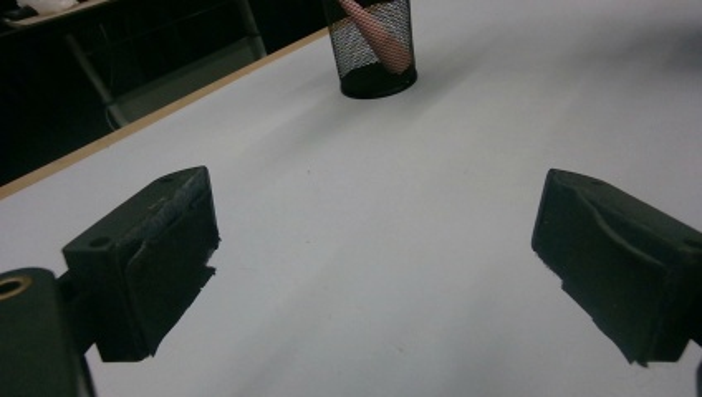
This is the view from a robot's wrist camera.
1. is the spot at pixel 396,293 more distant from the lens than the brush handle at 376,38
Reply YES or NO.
NO
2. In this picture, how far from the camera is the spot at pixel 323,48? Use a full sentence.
Seen from the camera, the spot at pixel 323,48 lies at a depth of 53.3 centimetres.
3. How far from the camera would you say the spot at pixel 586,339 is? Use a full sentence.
The distance between the lens and the spot at pixel 586,339 is 14.7 centimetres.
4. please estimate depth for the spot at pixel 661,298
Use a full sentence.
The estimated depth of the spot at pixel 661,298 from the camera is 6.2 centimetres.
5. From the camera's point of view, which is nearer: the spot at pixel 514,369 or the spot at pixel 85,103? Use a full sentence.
Of the spot at pixel 85,103 and the spot at pixel 514,369, the one nearer the lens is the spot at pixel 514,369.
